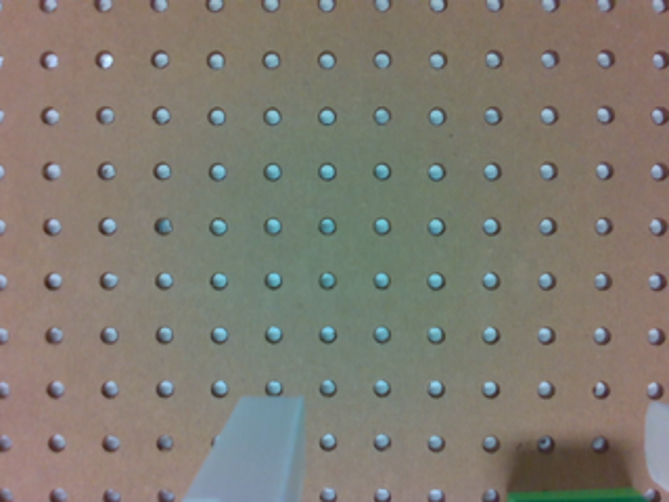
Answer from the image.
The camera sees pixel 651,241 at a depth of 297 millimetres.
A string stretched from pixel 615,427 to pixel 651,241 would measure 88 millimetres.
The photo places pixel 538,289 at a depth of 298 millimetres.
